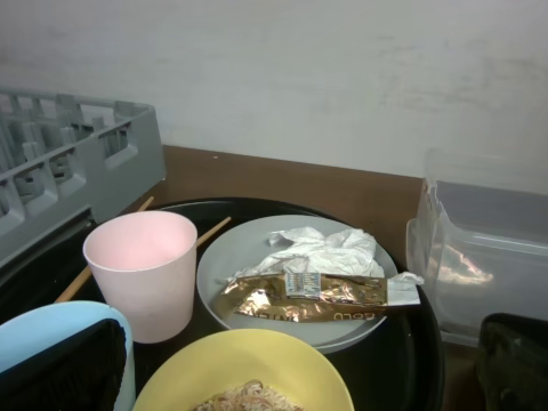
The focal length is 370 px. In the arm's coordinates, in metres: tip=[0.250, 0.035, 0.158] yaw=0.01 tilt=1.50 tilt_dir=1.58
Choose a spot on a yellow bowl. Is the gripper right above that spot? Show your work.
Yellow bowl: pixel (240, 355)
Where the gripper would land: below the image
Error right in the image ≈ -0.032 m
Error up in the image ≈ 0.103 m
Image right, in the arm's axes = (cos(yaw), sin(yaw)) = (cos(0.01), sin(0.01)) = (1.000, 0.010)
Image up, in the arm's axes = (-sin(yaw), cos(yaw)) = (-0.010, 1.000)
Move = error right · image right + error up · image up = -0.032 · (1.000, 0.010) + 0.103 · (-0.010, 1.000) = (-0.033, 0.103) m
Target = tip + move = (0.250, 0.035) + (-0.033, 0.103) = (0.217, 0.138) m
Distance to move = √((-0.033)² + 0.103²) = 0.108 m
Lined up (within 0.02 m)? 0.108 ≥ 0.02, so no
